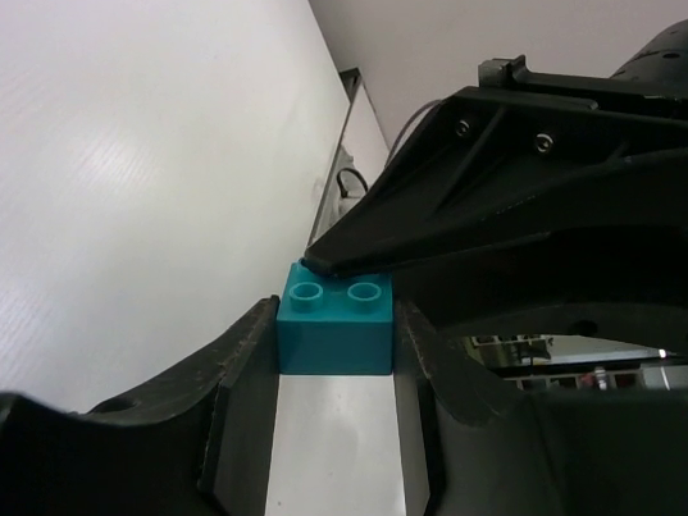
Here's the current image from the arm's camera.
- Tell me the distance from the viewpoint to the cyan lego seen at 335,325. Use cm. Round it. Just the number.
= 13
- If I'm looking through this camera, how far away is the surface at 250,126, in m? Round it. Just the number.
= 0.53
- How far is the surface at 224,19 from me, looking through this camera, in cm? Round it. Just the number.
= 52
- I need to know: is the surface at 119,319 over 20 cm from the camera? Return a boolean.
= true
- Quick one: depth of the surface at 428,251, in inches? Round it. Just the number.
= 6
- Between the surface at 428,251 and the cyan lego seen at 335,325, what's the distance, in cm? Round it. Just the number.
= 3
